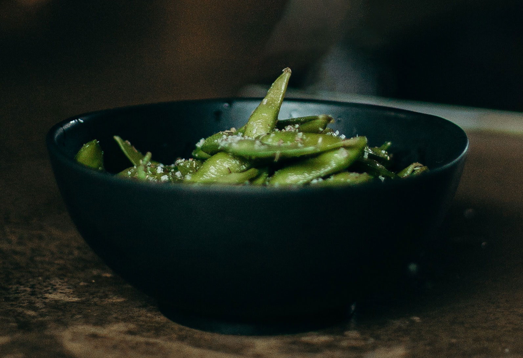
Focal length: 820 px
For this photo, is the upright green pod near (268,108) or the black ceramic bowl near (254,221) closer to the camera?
I'd say the black ceramic bowl.

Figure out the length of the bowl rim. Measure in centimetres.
I'd say 14.2 cm.

